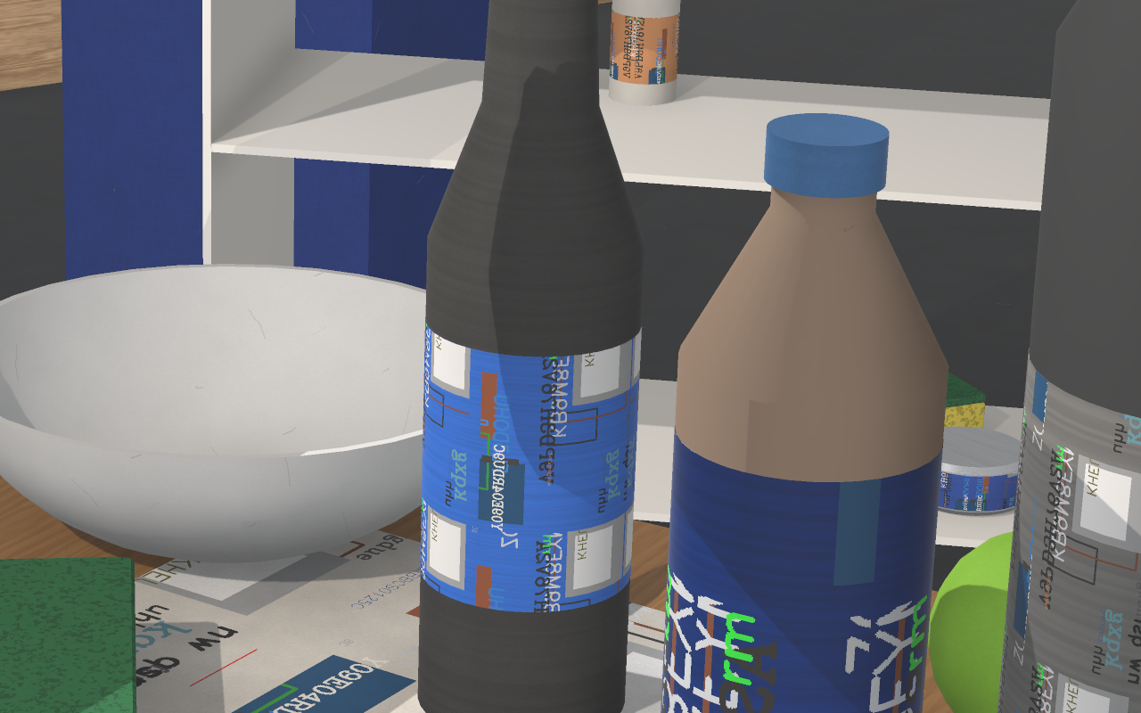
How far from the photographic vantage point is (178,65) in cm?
315.8

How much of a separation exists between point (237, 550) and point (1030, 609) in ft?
1.010

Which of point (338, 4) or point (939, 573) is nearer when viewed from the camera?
point (939, 573)

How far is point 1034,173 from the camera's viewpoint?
214.7 cm

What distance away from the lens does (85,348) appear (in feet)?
3.659

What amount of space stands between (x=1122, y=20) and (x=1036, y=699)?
6.51 inches

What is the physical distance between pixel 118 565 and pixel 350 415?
18.6cm

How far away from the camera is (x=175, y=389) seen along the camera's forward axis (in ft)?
3.690

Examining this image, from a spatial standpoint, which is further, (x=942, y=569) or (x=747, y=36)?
(x=747, y=36)

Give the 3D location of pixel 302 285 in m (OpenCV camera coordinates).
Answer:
(-0.093, -0.025, 1.137)

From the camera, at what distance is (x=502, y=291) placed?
878 millimetres

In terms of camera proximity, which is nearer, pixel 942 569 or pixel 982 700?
pixel 982 700

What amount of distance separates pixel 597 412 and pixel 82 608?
0.155 meters

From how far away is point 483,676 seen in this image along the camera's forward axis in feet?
3.006

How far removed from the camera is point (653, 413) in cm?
236.8

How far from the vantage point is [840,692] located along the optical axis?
0.817 meters

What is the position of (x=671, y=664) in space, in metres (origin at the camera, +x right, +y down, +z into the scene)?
(0.026, 0.079, 0.838)
